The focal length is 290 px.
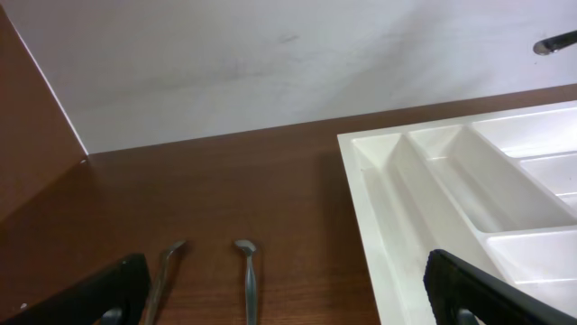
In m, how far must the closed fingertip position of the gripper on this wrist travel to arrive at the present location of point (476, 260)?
0.207

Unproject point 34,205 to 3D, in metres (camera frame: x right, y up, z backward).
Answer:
(-0.449, -0.074, -0.510)

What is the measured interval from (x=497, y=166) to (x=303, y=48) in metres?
0.372

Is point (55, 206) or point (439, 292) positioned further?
point (55, 206)

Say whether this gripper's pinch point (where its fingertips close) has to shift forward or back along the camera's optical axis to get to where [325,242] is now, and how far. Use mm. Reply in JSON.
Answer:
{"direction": "forward", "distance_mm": 226}

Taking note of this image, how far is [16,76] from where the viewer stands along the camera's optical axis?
54.4cm

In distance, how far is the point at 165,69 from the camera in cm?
57.7

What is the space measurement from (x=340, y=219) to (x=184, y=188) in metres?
0.262

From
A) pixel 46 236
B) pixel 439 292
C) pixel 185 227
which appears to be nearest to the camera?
pixel 439 292

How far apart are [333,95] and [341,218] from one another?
30.9 centimetres

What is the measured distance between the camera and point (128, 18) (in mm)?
539

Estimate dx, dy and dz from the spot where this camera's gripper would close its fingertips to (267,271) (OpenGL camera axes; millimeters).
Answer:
(-22, -77, -206)

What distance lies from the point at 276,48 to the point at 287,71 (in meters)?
0.047

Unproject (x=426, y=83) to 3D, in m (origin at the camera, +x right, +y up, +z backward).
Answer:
(0.266, 0.154, -0.564)

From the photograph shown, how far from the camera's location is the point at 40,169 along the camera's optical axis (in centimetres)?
55.8

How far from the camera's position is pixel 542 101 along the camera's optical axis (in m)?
0.511

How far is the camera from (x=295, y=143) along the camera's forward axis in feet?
1.757

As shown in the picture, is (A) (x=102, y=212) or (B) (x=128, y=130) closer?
(A) (x=102, y=212)

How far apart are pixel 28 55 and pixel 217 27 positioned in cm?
38.6

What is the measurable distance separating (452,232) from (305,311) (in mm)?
152

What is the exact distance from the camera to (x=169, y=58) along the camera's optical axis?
1.857 ft

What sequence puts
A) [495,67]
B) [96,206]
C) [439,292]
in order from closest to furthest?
[439,292], [96,206], [495,67]

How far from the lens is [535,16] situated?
50.2 cm

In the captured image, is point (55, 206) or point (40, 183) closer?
point (55, 206)

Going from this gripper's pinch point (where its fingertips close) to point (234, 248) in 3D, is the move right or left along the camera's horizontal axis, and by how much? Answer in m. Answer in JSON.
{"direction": "left", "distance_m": 0.062}

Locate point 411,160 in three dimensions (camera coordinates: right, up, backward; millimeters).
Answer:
(154, 4, -369)

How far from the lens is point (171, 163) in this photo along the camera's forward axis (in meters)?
0.555
